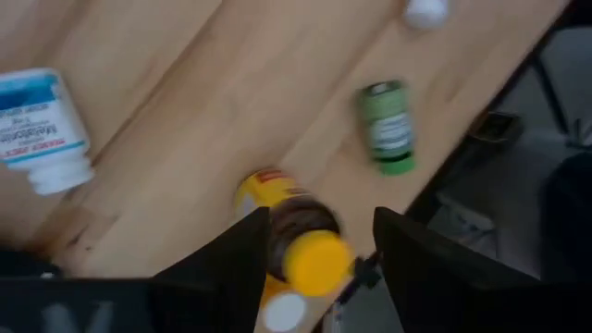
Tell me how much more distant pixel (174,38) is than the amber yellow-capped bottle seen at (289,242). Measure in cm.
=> It's 3.6 centimeters deeper.
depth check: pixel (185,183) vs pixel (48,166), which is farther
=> The farther one is pixel (185,183).
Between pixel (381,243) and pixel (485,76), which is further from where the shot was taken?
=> Pixel (485,76).
